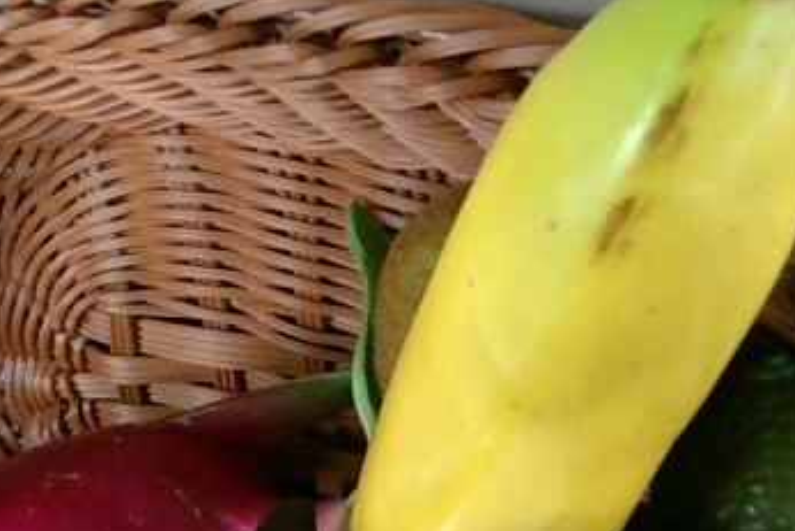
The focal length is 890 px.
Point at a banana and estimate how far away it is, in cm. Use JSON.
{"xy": [635, 212], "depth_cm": 9.5}
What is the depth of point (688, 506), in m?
0.14
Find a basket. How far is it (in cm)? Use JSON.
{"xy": [72, 166], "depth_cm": 24.8}
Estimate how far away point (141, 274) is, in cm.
25.0
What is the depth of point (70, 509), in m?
0.19
